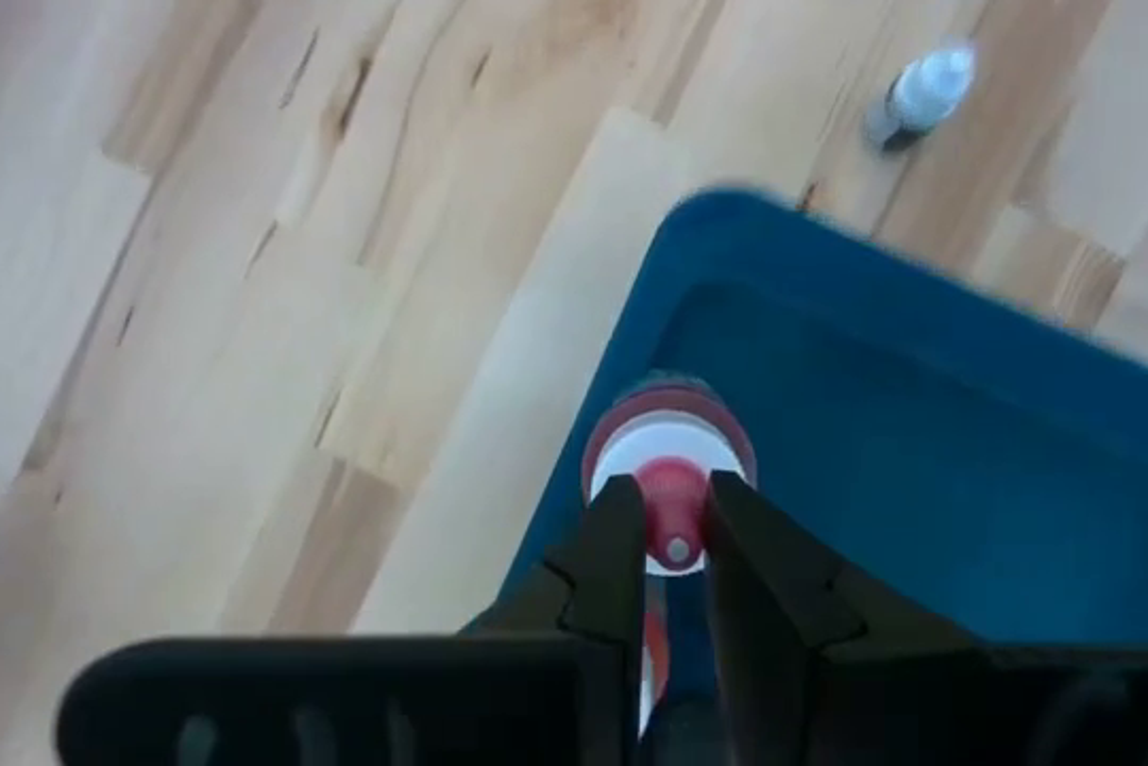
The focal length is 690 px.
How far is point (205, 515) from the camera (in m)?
0.239
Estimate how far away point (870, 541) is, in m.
0.227
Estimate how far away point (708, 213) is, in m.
0.172
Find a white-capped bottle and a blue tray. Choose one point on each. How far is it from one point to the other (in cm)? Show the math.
White-capped bottle: pixel (921, 98), depth ≈ 18.8 cm
Blue tray: pixel (1034, 481), depth ≈ 22.4 cm
Gap in the image plane ≈ 12.2 cm
Depth gap = 22.4 - 18.8 = 3.6 cm
Straight-line distance = √(gap in the image plane² + depth gap²) = √(12.2² + 3.6²) = 12.7 cm
